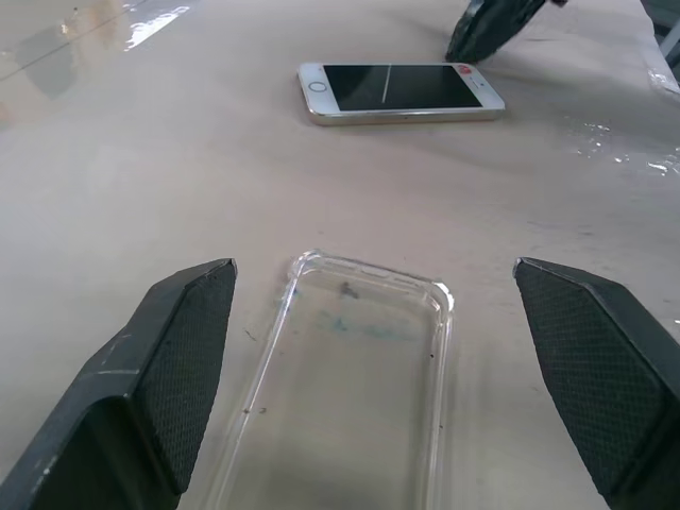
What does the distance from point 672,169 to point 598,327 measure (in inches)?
8.53

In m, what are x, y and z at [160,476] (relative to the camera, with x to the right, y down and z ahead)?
(-0.028, 0.034, 0.064)

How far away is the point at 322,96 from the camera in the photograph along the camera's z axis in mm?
220

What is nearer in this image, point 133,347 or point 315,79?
point 133,347

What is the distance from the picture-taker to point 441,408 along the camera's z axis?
0.12m

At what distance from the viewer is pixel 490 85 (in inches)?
10.13

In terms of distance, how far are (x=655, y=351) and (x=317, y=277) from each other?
0.10 m

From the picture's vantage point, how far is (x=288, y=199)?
17.3 cm

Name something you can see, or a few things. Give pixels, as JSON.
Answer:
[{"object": "clear plastic phone case", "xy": [340, 394]}]

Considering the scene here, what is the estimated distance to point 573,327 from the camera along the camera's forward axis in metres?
0.08

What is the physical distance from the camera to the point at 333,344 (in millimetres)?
134

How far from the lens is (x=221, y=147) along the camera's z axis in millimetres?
189

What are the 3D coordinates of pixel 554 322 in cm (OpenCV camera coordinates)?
(4.4, 1.4, 8.5)

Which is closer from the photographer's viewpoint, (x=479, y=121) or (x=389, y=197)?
(x=389, y=197)

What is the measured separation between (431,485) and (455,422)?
0.02 metres

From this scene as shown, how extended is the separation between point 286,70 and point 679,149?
9.19 inches

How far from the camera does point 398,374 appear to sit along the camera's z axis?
5.16 inches

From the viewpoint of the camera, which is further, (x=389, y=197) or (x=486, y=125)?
(x=486, y=125)
